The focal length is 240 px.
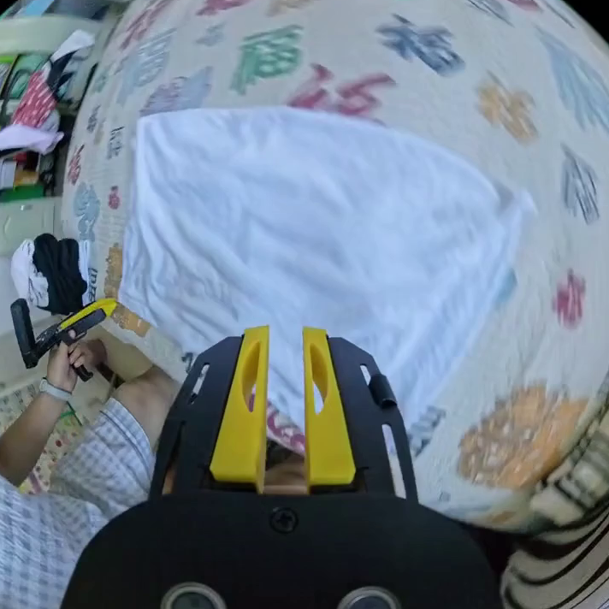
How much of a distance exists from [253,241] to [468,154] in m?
0.233

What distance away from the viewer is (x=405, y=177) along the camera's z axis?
0.624 ft

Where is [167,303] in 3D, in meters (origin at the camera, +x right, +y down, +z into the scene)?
(-0.214, -0.006, 0.340)

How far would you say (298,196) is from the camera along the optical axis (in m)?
0.230

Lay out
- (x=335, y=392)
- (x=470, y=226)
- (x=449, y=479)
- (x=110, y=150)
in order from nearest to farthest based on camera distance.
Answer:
1. (x=335, y=392)
2. (x=470, y=226)
3. (x=449, y=479)
4. (x=110, y=150)

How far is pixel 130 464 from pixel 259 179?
0.551 m

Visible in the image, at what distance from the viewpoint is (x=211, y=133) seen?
0.817 ft

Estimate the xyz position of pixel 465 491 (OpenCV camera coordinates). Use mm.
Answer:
(240, 254, 234)

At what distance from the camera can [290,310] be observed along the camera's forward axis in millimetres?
265

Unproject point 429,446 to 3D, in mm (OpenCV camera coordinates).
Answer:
(158, 166, 241)

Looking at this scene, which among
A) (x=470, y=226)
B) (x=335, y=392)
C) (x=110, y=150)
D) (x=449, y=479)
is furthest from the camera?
(x=110, y=150)

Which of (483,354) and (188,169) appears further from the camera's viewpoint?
(188,169)

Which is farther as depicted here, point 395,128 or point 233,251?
point 233,251

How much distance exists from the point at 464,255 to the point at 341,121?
16.5 centimetres

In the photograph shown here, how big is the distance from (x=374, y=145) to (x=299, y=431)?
34.9 centimetres

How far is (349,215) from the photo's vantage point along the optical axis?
21.6 centimetres

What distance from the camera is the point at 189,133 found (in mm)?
255

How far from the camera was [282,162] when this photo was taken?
226 millimetres

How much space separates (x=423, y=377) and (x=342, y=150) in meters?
0.234

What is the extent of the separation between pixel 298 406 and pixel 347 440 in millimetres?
250

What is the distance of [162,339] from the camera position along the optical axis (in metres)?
0.363

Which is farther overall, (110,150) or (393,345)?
(110,150)

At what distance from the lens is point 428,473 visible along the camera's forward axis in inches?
9.80
